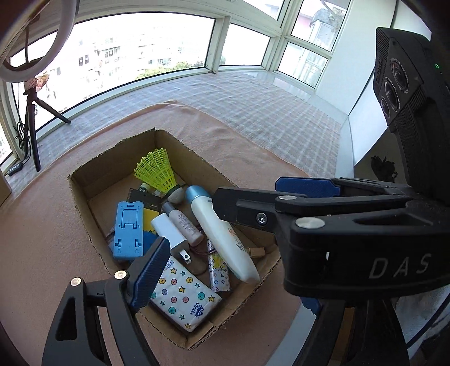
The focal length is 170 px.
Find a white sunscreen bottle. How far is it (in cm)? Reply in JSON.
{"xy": [222, 234], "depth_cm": 17.5}
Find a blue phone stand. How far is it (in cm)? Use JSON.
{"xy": [128, 229], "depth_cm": 18.1}
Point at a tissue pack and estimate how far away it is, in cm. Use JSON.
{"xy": [182, 296], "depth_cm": 15.1}
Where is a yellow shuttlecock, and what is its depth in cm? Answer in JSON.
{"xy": [157, 170], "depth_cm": 23.2}
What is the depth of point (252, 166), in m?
0.346
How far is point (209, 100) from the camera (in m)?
0.508
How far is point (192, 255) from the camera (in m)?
0.207
